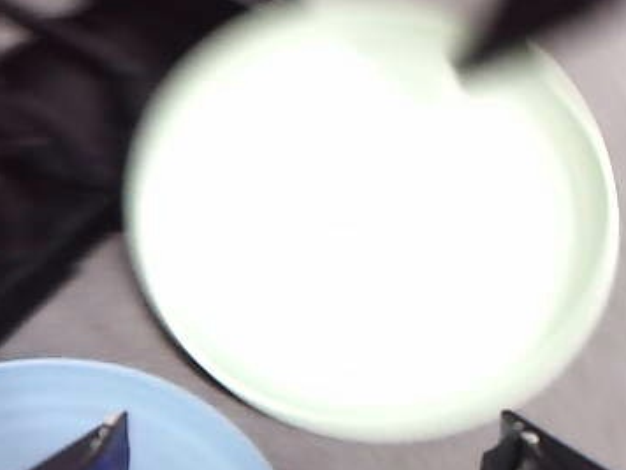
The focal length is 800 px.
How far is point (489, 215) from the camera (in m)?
0.373
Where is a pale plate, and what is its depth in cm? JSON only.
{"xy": [373, 238], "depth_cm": 36.5}
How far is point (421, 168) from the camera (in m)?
0.380
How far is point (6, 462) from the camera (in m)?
0.306
